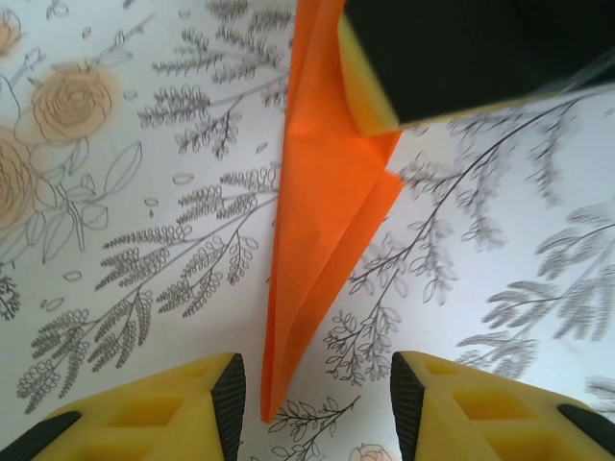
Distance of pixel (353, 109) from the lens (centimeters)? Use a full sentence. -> The range from the camera to pixel (353, 109) is 12.8cm.
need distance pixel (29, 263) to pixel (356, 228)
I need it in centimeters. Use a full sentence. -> The actual distance between pixel (29, 263) and pixel (356, 228) is close to 10.9cm.
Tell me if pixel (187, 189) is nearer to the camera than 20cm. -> Yes
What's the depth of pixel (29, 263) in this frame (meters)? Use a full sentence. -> In this image, the depth of pixel (29, 263) is roughly 0.122m.
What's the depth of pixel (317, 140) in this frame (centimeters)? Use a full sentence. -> Looking through the camera, pixel (317, 140) is about 13.3cm away.
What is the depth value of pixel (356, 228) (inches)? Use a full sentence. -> In this image, the depth of pixel (356, 228) is roughly 5.1in.
